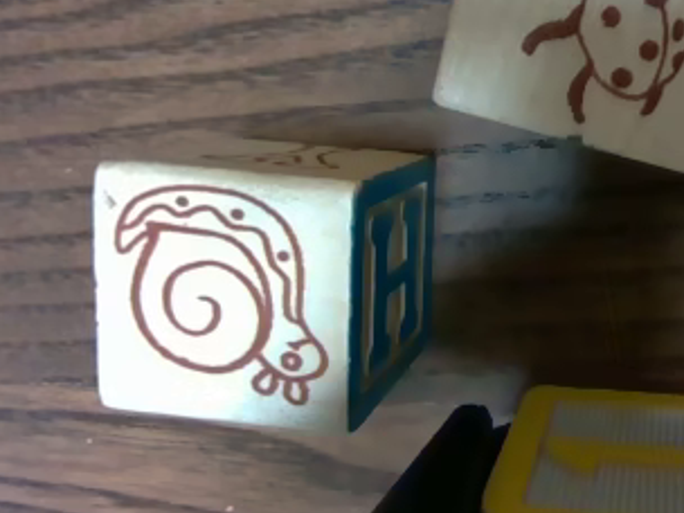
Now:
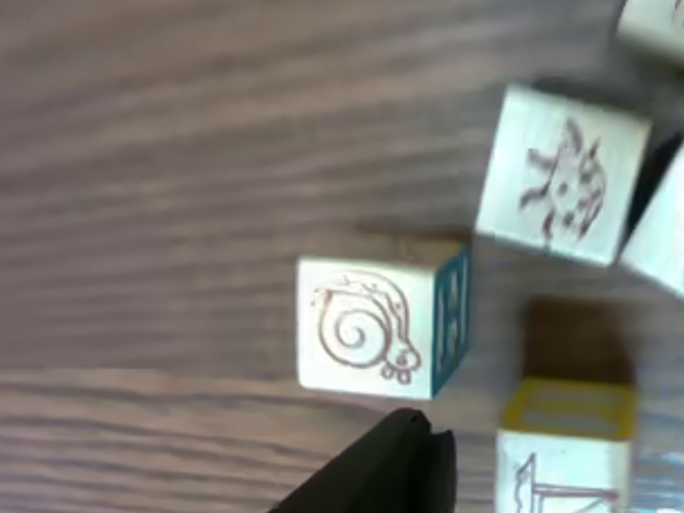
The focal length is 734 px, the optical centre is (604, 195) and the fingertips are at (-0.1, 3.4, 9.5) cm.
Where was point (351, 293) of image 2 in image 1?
[195, 230]
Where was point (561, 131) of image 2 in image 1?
out of view
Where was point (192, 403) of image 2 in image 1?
out of view
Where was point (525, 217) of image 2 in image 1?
[532, 77]
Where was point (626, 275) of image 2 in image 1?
out of view
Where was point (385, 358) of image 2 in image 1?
[261, 356]
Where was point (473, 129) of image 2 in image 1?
out of view
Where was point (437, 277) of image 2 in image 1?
[361, 203]
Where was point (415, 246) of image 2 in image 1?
[331, 155]
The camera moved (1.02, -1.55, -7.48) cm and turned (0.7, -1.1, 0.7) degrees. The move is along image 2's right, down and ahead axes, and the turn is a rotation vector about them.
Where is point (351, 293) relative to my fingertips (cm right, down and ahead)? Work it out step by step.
Match in image 1: (195, 230)
Lens distortion: small
Corrected for the turn = (195, 230) rotated by (-0.7, 1.1, -0.7) degrees = (214, 243)
Shift in x = 214 - 351 = -137 px
Pixels from centre = 214 - 604 = -390 px
Depth = (focal length * move right - pixels from centre * move ahead) / shift = (734 * 1.02 - (-390) * (-7.48)) / (-137) = (748.68 - 2917.2) / (-137) = -2168.52 / (-137) = 15.8 cm
Right of the camera = (x - centre x) * depth / focal length = (351 - 604) * 15.8 / 734 = -5.4 cm
Down from the camera = (y - centre y) * depth / focal length = (293 - 195) * 15.8 / 734 = 2.1 cm
From the fingertips = (right, down, depth) - fingertips = (-5.4, 2.1, 15.8) - (-0.1, 3.4, 9.5) = (-5.3, -1.3, 6.3) cm
Is that point where the fingertips would close? no
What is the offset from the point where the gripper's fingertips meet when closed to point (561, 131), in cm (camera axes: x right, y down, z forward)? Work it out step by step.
Match in image 1: out of view, so can't triangulate
Depth by eye ~ 14.7 cm
Right of the camera = (x - centre x) * depth / focal length = (561 - 604) * 14.7 / 734 = -0.9 cm
Down from the camera = (y - centre y) * depth / focal length = (131 - 195) * 14.7 / 734 = -1.3 cm
From the fingertips = (right, down, depth) - fingertips = (-0.9, -1.3, 14.7) - (-0.1, 3.4, 9.5) = (-0.8, -4.7, 5.2) cm
Is that point where the fingertips would close? no
